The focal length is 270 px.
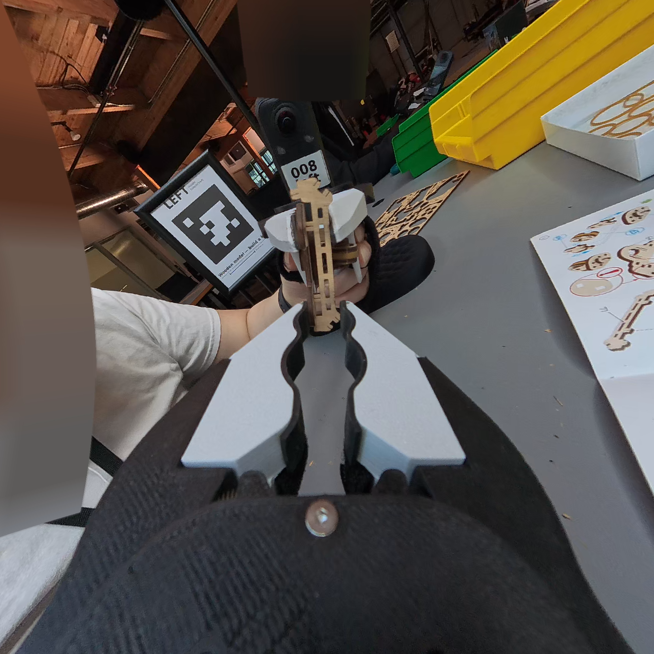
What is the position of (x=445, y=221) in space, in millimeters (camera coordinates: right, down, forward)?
(158, -141, 366)

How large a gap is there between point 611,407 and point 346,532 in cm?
14.7

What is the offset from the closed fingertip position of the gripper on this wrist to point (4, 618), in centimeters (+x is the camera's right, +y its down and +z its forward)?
(-21.5, 20.9, 3.1)

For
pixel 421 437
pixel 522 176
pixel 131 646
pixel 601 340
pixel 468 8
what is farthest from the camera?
pixel 468 8

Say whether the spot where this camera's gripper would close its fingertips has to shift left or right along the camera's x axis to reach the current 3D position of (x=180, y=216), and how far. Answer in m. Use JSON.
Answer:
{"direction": "left", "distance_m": 0.381}

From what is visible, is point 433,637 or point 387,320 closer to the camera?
point 433,637

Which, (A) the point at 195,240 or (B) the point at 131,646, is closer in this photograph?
(B) the point at 131,646

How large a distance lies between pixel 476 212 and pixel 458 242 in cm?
6.1

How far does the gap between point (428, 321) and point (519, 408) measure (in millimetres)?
109

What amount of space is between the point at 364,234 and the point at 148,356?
12.52 inches

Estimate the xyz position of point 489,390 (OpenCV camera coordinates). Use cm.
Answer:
(9.8, 3.8, 16.5)

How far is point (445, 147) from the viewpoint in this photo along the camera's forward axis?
46.3cm

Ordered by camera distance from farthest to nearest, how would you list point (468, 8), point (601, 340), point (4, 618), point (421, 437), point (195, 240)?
1. point (468, 8)
2. point (195, 240)
3. point (4, 618)
4. point (601, 340)
5. point (421, 437)

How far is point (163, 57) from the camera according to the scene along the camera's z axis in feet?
13.100

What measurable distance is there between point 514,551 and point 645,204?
0.259 m

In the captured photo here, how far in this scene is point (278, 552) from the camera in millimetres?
46

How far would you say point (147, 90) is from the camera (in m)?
4.300

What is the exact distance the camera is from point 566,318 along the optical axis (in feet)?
0.546

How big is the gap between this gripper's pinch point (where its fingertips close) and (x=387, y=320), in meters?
0.146

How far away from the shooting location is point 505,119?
0.335 m

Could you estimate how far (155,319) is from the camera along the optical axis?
1.243 ft

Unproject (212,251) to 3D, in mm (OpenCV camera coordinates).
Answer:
(-321, -210, 766)

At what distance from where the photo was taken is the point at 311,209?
13.3 centimetres

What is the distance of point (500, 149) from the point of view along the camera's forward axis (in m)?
0.355

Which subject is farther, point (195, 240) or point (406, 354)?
point (195, 240)

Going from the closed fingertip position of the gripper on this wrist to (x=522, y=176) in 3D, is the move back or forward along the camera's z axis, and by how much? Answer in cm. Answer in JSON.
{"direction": "forward", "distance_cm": 17.0}

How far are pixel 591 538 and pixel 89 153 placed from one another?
6.264 meters
